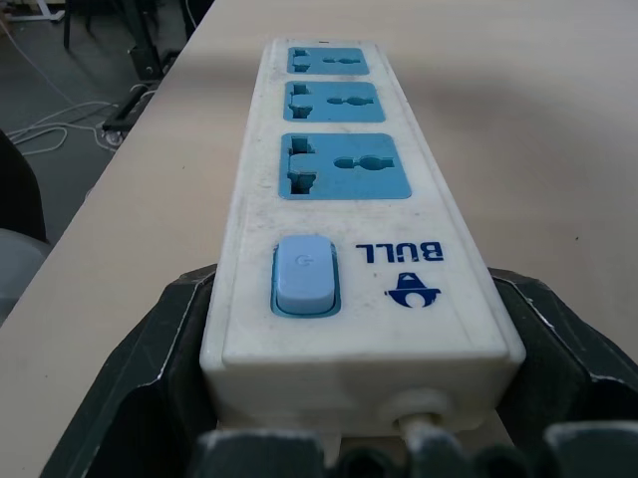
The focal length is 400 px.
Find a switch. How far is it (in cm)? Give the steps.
Location: (304, 268)
Opposite edges: (275, 274), (334, 274)
Apparent size = 334 - 275 = 59 px
Actual size ~ 1.0 cm
Distance from the camera = focal length * actual size / apparent size = 400 * 1.0 / 59 = 6.8 cm
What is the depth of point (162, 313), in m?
0.068
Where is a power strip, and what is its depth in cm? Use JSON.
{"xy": [357, 314], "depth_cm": 6.6}
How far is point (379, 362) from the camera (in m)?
0.061
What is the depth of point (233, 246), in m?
0.077
